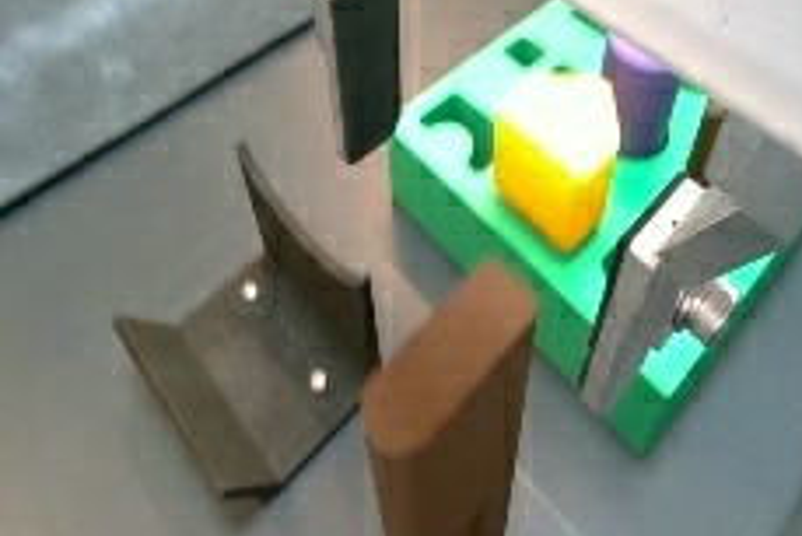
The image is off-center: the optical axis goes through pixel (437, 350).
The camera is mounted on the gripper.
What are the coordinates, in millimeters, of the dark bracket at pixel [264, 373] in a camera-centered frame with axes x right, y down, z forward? (-107, 10, 338)
